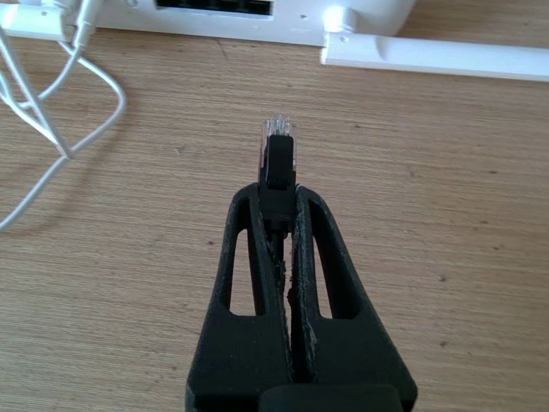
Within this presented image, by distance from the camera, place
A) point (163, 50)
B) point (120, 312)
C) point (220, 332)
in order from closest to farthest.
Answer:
point (220, 332) → point (120, 312) → point (163, 50)

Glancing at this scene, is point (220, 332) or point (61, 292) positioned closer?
point (220, 332)

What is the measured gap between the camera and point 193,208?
0.176m

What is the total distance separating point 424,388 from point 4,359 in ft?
0.563

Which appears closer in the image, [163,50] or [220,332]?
[220,332]

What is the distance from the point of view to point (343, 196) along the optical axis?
0.183 m

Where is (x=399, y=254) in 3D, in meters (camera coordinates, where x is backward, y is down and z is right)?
(-0.177, 0.021, 0.054)

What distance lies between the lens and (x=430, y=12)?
220mm

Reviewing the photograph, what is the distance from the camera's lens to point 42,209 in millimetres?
171

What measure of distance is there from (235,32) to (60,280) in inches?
5.69

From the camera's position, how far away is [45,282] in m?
0.161

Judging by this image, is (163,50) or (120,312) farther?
(163,50)

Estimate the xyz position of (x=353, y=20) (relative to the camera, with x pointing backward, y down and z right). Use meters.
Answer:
(-0.182, -0.083, 0.035)

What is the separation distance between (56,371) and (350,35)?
0.189 metres

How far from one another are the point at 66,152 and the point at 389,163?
0.494 feet

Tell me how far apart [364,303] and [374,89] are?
14.2 cm

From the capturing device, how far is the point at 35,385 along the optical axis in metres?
0.149

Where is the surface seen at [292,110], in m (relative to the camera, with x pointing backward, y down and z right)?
(-0.195, -0.047, 0.008)

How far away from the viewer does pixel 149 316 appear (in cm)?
16.0

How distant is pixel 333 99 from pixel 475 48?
0.064 meters

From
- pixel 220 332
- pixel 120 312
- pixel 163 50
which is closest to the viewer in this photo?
pixel 220 332

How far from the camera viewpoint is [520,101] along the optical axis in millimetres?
205

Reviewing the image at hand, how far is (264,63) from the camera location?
202mm
